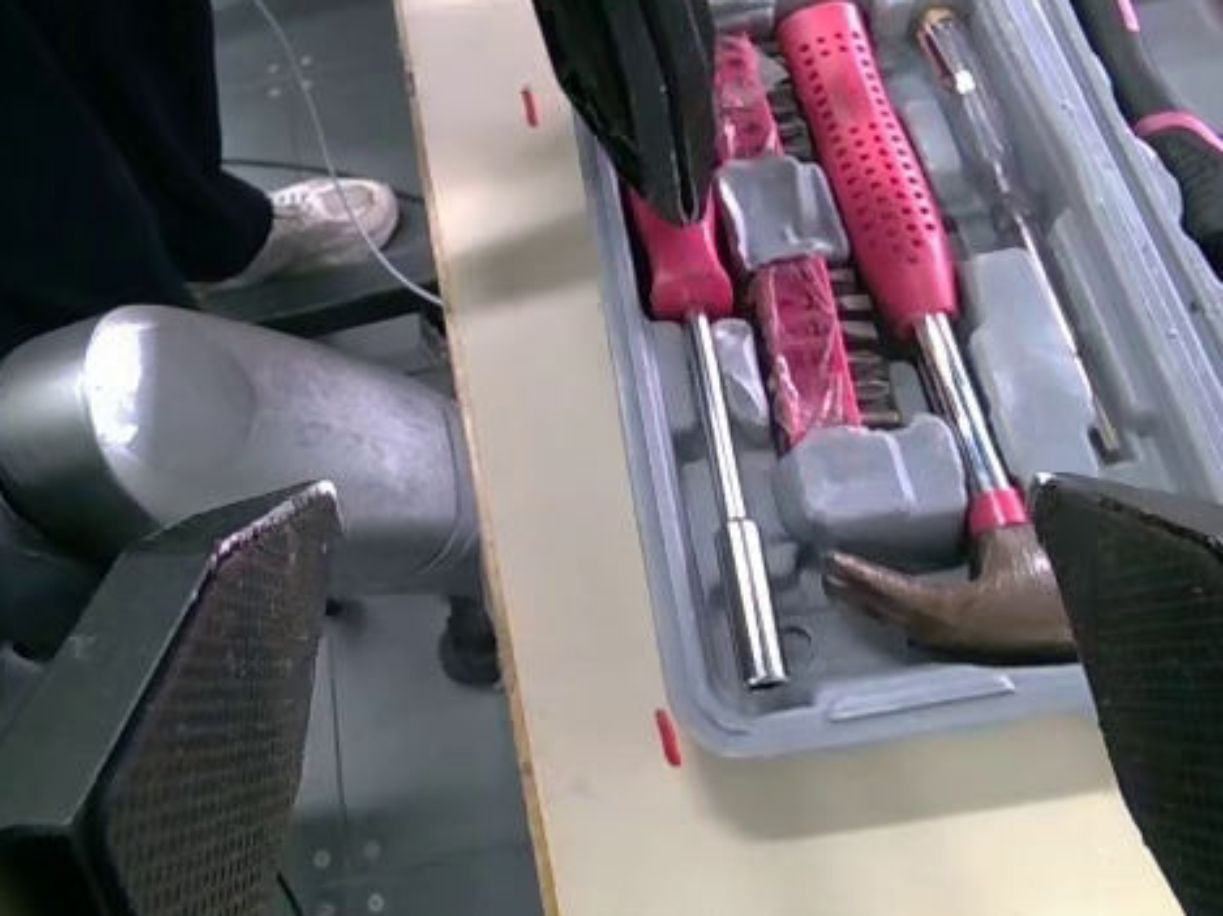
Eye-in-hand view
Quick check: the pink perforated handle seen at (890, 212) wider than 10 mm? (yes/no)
Yes.
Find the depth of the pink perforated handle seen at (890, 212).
237 mm.
